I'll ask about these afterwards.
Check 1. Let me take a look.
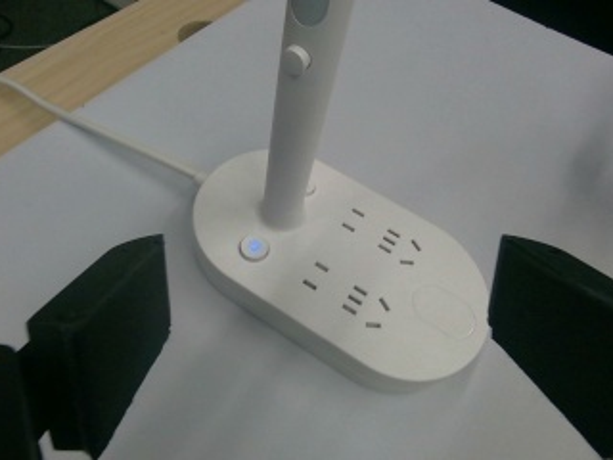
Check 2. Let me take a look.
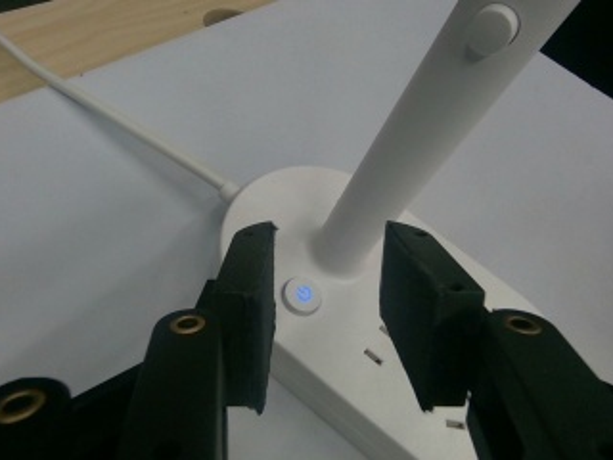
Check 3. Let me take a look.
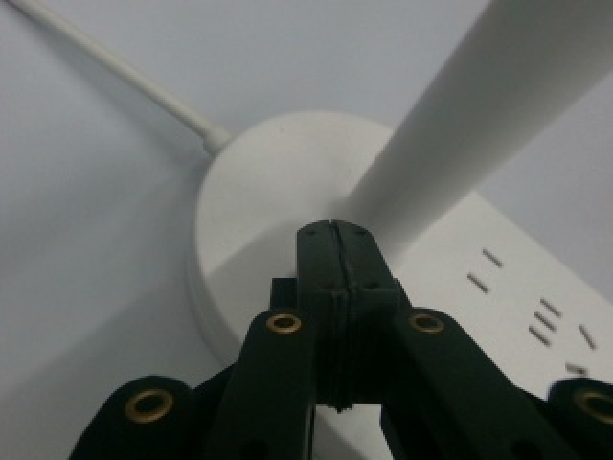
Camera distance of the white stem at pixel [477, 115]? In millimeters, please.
~74 millimetres
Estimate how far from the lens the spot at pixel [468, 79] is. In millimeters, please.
~72 millimetres
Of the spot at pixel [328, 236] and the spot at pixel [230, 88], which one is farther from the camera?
the spot at pixel [230, 88]
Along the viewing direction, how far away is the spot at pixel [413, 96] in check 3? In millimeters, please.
~219 millimetres
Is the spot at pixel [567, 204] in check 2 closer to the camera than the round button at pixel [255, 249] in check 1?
no
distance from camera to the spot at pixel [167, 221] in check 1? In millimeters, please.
~261 millimetres
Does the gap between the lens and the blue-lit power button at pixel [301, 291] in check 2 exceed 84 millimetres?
yes
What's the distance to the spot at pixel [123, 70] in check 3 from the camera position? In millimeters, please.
~153 millimetres
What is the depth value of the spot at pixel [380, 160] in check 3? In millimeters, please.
~97 millimetres
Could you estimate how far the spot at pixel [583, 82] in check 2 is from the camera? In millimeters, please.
~430 millimetres
